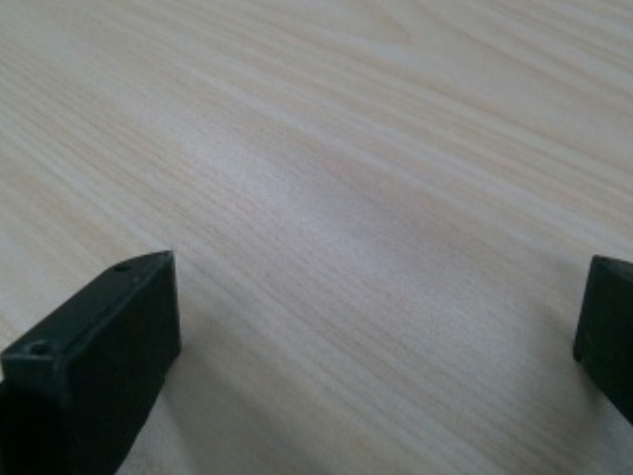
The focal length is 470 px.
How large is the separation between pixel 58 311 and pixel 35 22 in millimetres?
136

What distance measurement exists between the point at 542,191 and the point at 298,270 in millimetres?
66

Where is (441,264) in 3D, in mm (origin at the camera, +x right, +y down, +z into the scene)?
(30, 6, 109)

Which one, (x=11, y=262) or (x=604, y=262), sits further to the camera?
(x=11, y=262)

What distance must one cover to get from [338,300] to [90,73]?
104 millimetres

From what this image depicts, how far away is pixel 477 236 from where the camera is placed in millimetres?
112

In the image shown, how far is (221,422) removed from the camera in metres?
0.094

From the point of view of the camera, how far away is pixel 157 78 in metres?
0.141

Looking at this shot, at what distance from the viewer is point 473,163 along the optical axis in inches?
4.83

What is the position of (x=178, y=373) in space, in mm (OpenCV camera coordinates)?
(-29, 29, 99)

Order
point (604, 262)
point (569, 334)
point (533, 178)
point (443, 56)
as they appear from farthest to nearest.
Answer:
point (443, 56), point (533, 178), point (569, 334), point (604, 262)

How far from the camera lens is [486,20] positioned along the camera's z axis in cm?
15.1

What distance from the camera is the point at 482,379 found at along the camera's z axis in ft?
0.315

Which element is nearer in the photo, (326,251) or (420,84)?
(326,251)

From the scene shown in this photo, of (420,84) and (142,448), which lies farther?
(420,84)

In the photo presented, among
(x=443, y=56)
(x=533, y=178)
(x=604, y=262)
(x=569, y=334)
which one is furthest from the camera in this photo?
(x=443, y=56)

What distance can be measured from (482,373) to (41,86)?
0.145m

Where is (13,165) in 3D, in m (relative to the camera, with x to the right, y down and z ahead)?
(-0.081, -0.019, 0.126)

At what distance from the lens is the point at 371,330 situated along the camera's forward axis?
0.102m

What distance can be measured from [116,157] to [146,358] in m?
0.073

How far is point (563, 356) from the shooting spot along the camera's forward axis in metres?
0.098

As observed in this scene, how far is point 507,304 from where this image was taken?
10.4 cm

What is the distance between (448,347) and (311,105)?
77 millimetres
